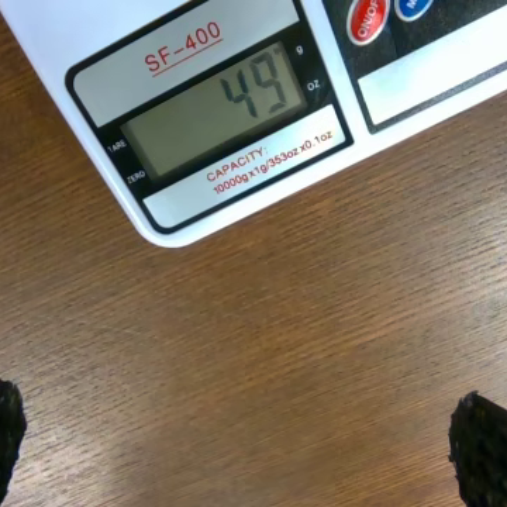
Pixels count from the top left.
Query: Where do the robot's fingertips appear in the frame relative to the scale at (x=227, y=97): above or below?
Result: Below
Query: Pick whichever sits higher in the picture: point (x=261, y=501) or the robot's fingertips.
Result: The robot's fingertips
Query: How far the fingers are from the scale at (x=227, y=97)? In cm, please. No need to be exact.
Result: Roughly 9 cm
